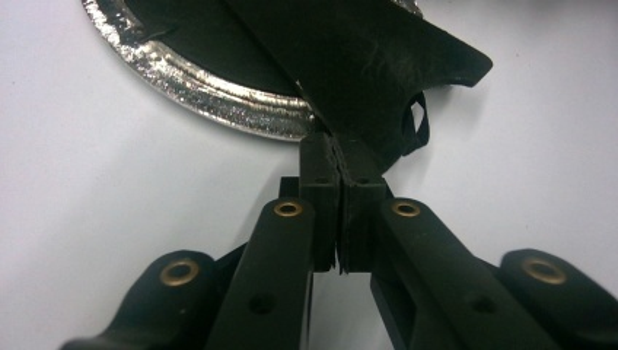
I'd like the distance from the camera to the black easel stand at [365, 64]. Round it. 0.11 m
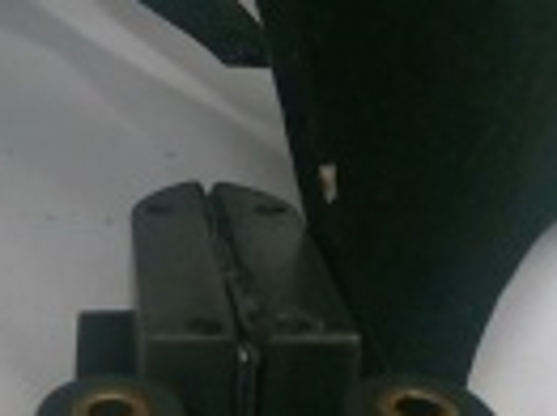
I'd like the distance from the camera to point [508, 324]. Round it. 0.13 m
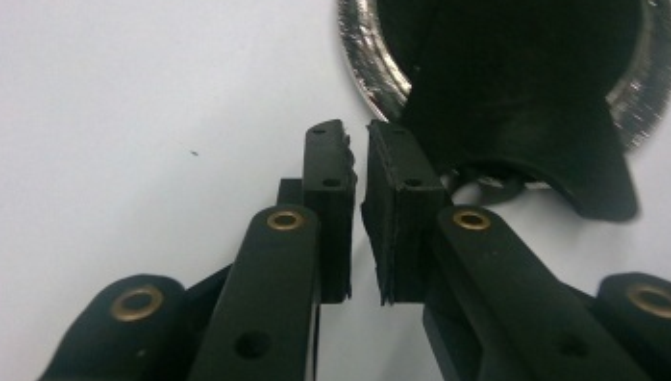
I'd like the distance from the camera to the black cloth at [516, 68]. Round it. 0.14 m
